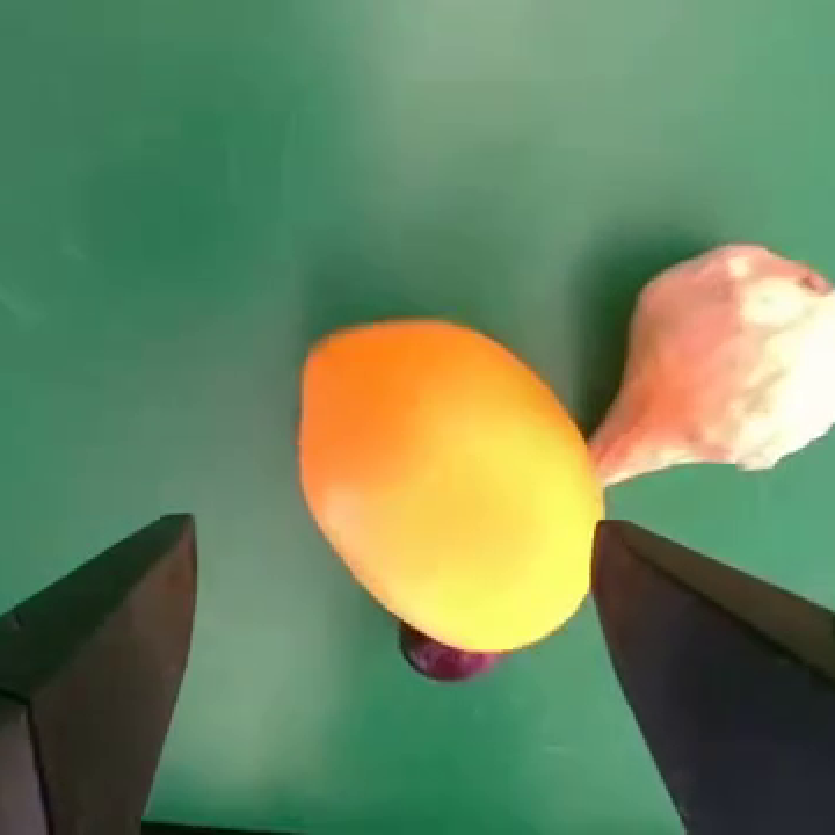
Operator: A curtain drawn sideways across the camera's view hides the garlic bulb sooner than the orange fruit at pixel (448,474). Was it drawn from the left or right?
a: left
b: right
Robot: b
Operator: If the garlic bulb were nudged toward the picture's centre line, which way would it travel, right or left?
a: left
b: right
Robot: a
